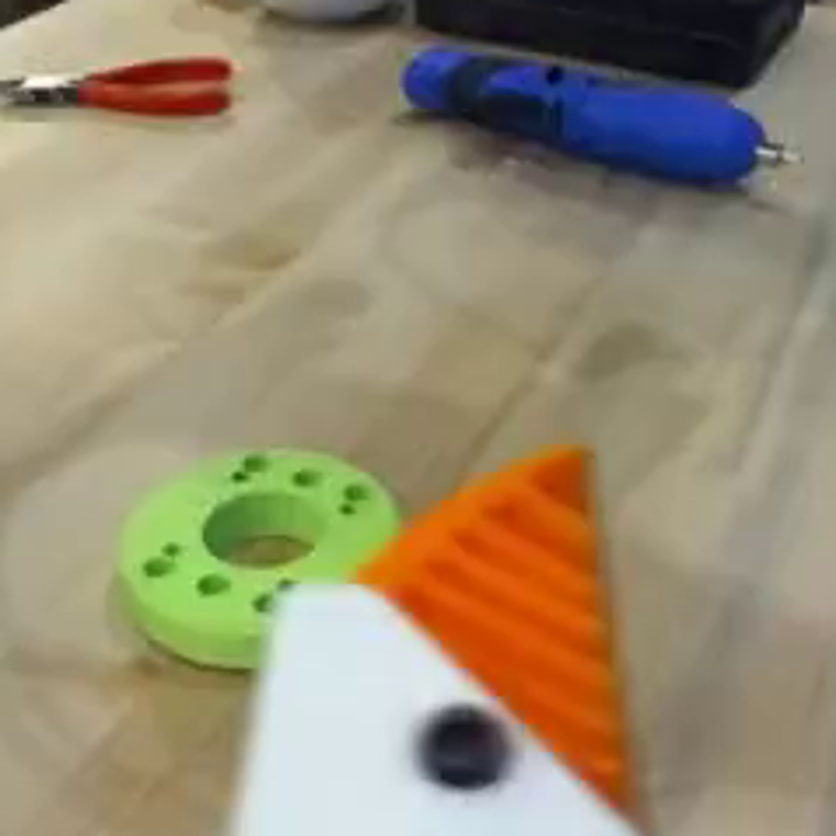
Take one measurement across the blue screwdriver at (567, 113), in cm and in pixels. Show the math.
Actual span ≈ 21.6 cm
Edge pixels: (402, 80), (787, 157)
Span in the image = √((787 − 402)² + (157 − 80)²) = 393 px
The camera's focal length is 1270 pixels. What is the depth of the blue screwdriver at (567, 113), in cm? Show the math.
Distance from the camera = focal length × actual span / span in the image = 1270 × 21.6 / 393 = 69.8 cm
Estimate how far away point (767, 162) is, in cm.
69.0
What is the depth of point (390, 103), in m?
0.747
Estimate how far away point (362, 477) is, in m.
0.425
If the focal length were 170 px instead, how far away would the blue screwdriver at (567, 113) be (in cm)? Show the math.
Distance from the camera = focal length × actual span / span in the image = 170 × 21.6 / 393 = 9.3 cm
